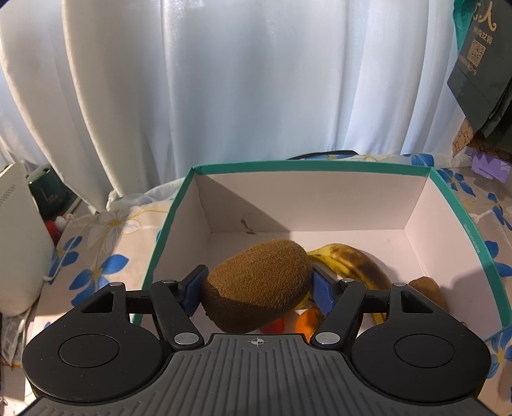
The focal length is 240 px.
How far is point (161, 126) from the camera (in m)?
0.383
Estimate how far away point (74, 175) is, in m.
0.360
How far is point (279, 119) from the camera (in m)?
0.421
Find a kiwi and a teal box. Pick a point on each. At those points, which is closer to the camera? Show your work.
Kiwi: at (256, 285), depth ≈ 11.6 cm
Teal box: at (454, 205), depth ≈ 19.1 cm
Comparison: 11.6 < 19.1
Closer to the camera: kiwi
